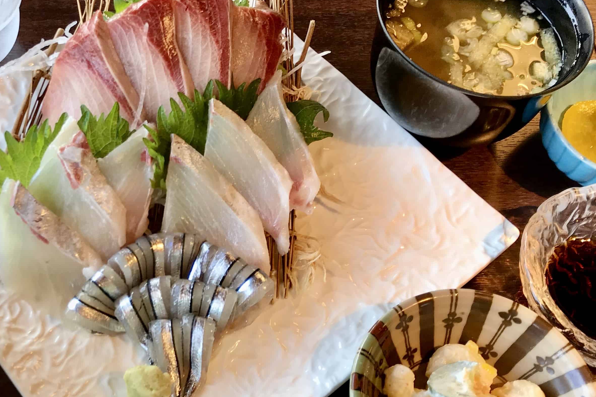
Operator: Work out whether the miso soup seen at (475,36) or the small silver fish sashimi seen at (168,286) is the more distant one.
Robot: The miso soup.
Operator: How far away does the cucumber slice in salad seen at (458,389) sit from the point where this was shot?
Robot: 30.8 cm.
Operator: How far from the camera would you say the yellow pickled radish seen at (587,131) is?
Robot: 40.2 cm.
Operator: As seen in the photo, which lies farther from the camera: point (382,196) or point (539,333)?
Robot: Point (382,196).
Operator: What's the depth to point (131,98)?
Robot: 38.7 cm.
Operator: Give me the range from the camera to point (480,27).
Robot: 41.1 cm.
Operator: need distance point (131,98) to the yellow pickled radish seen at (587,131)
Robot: 21.3 cm.
